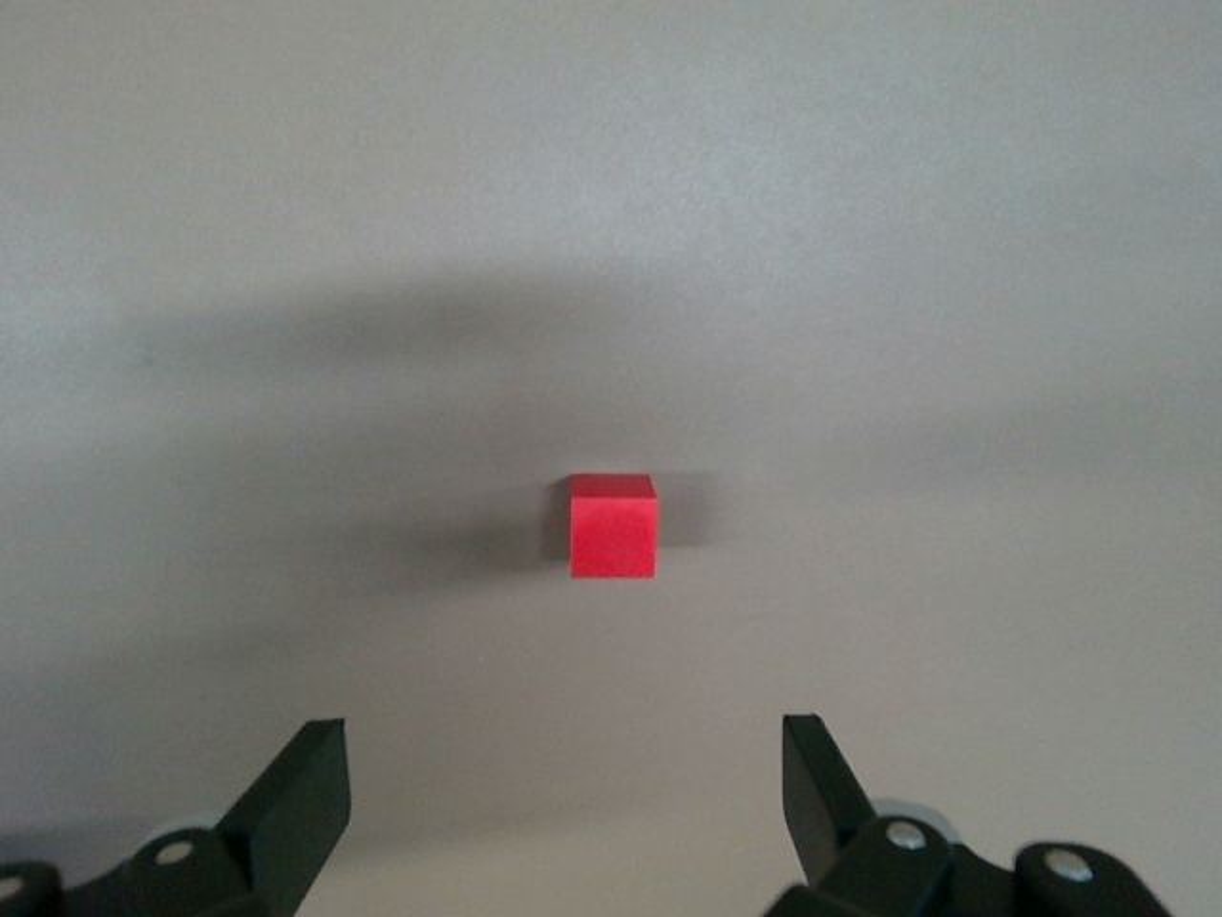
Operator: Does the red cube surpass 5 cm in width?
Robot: No
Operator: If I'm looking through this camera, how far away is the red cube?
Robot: Approximately 29.8 cm
